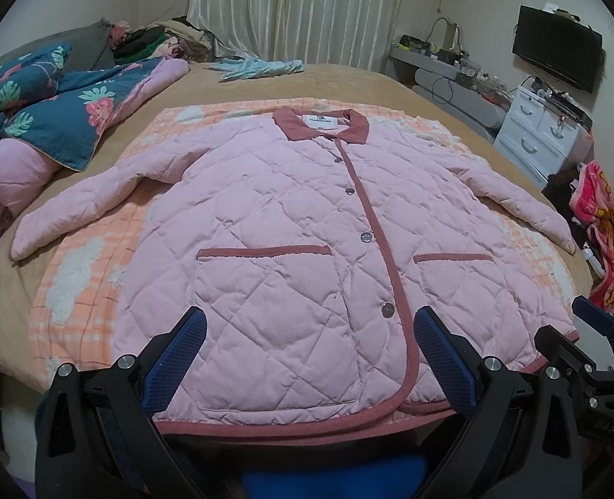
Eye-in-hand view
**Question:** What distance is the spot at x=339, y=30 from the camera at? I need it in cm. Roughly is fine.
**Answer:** 192

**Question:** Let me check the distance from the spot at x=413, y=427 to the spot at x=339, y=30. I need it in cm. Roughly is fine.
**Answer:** 307

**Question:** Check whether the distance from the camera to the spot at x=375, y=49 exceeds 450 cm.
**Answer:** no

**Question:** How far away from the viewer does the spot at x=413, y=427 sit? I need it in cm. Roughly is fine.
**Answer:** 19

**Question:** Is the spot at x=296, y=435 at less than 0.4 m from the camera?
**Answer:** yes

